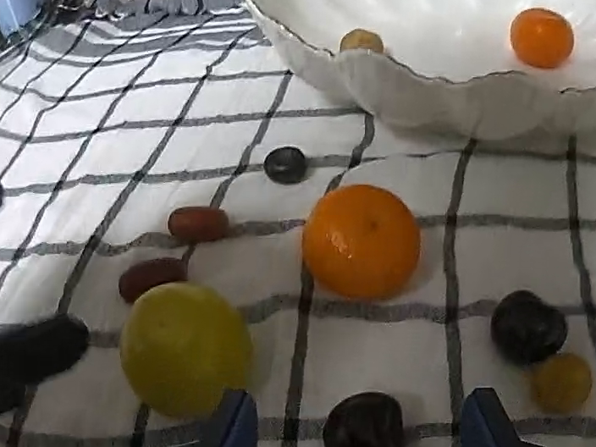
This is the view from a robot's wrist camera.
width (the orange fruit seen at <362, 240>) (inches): 1.8
